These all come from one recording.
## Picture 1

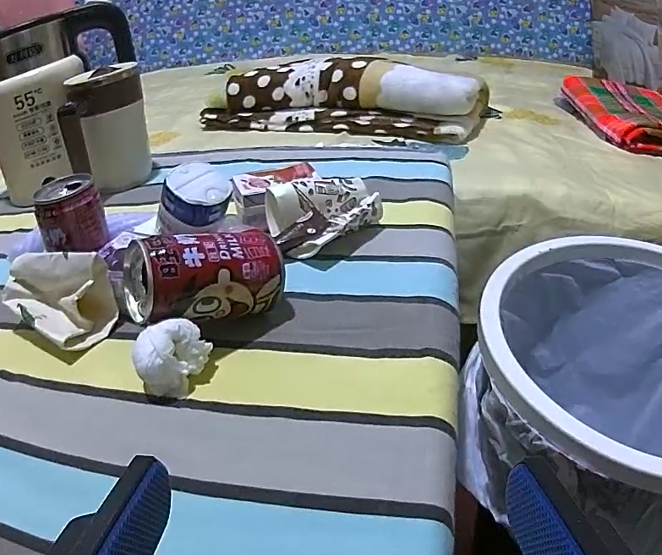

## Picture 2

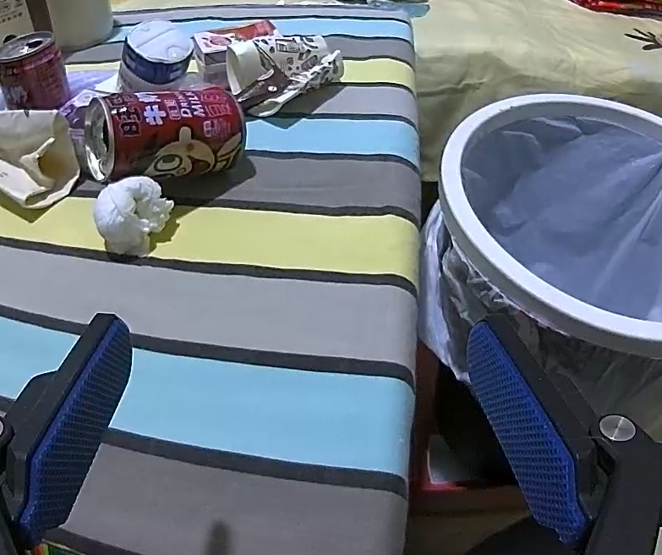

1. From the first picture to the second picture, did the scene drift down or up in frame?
up
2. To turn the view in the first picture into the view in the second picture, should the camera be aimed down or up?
down
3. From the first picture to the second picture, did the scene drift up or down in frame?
up
